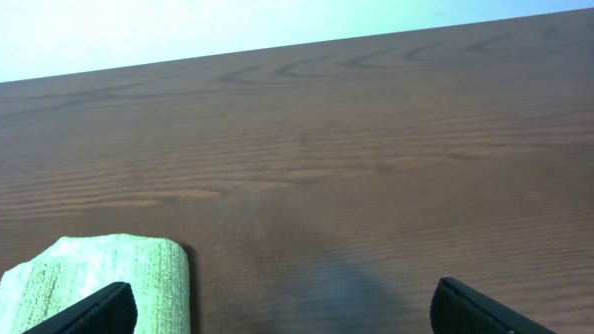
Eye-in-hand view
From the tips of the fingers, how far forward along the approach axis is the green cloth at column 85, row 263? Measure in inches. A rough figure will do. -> About 4 in
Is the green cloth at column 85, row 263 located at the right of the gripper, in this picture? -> No
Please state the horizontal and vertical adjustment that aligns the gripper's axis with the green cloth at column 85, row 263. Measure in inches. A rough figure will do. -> Left: 5 in, down: 3 in
